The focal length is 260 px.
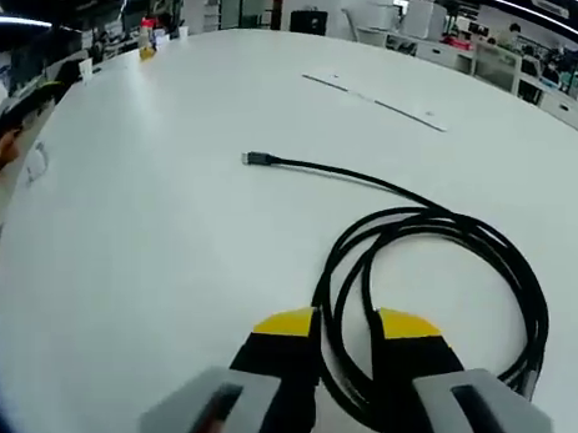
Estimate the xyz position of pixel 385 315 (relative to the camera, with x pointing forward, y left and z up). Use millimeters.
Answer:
(99, -38, -42)

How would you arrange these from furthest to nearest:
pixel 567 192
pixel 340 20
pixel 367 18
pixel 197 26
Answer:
pixel 197 26 → pixel 340 20 → pixel 367 18 → pixel 567 192

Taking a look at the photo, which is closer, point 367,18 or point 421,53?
point 421,53

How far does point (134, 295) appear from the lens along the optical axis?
143 millimetres

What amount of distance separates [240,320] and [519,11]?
675.7 cm

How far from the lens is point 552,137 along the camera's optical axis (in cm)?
33.3

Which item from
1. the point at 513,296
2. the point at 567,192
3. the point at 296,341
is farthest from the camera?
the point at 567,192

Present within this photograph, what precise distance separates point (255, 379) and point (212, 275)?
93 millimetres

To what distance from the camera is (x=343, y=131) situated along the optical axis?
11.24 inches

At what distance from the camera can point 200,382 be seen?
0.069 meters

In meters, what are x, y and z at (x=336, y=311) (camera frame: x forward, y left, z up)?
(0.130, -0.023, -0.050)

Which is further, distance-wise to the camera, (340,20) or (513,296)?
(340,20)

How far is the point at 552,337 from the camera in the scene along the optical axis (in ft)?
0.308

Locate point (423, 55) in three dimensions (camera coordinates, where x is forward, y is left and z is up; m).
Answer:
(1.771, -1.116, 1.421)

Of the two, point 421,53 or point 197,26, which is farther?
point 197,26

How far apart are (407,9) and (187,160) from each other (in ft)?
8.525

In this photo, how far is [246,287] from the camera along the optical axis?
14.9cm

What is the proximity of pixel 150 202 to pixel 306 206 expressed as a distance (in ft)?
0.437

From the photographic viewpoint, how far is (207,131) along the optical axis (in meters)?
0.292

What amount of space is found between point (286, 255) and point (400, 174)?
5.30 inches

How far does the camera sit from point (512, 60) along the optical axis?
3.346 feet

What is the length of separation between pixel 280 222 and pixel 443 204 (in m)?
0.136

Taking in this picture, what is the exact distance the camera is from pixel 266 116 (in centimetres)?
31.6
